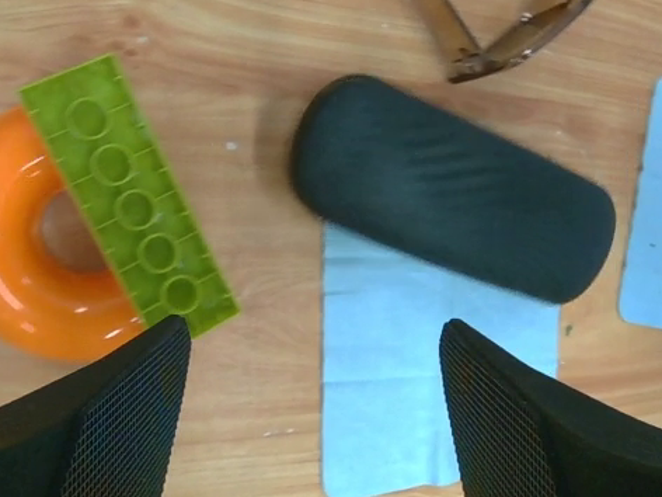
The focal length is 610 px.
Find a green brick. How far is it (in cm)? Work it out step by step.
Location: (82, 108)
Edge pixels: (64, 72), (195, 336)
Apparent size = √((195 - 64)² + (336 - 72)²) = 295 px
True size ≈ 9.4 cm
Distance = focal length × true size / apparent size = 610 × 9.4 / 295 = 19.4 cm
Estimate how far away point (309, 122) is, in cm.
22.4
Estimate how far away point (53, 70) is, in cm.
21.4
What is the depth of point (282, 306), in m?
0.254
